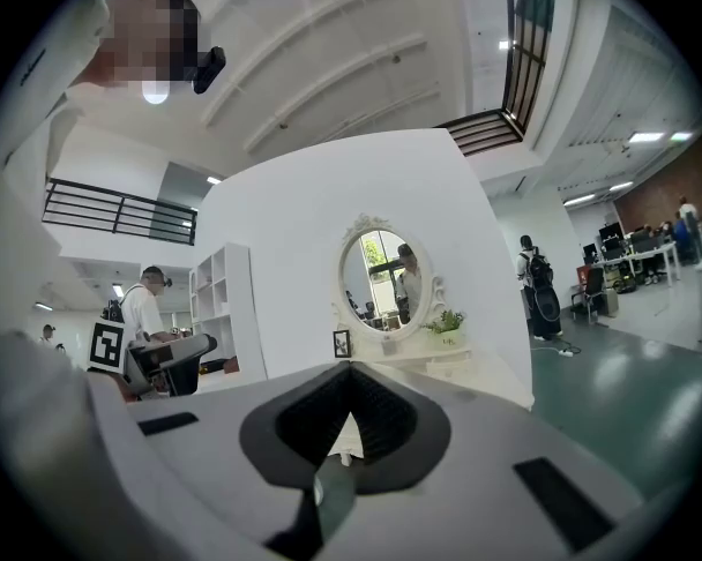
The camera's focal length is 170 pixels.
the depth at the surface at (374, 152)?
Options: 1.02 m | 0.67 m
1.02 m
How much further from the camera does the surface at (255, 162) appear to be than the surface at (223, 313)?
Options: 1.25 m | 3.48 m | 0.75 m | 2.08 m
3.48 m
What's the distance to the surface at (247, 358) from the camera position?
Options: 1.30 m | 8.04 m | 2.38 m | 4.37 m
1.30 m
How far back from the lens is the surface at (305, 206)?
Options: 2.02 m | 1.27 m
1.27 m
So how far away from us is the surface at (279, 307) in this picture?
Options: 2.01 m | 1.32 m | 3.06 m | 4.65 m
1.32 m
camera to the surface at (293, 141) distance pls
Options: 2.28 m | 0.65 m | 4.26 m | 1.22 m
4.26 m
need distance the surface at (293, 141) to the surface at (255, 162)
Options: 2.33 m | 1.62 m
1.62 m
